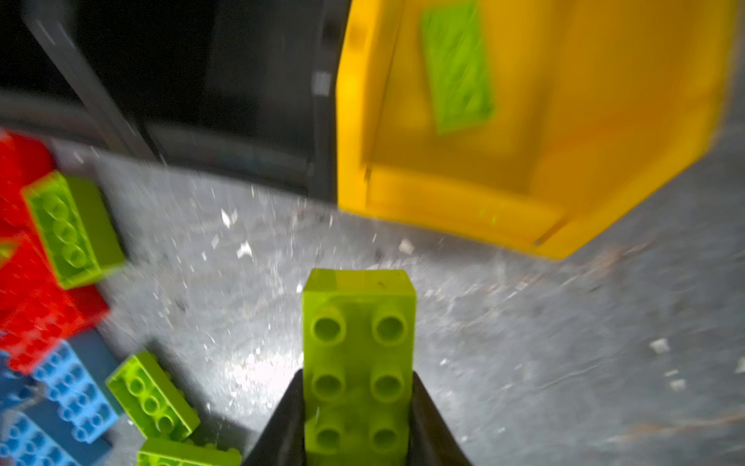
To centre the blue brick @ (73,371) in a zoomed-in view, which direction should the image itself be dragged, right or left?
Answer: right
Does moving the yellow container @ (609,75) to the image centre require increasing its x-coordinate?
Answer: no
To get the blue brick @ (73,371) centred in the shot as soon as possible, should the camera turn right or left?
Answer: left
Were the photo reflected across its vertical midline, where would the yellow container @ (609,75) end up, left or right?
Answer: left
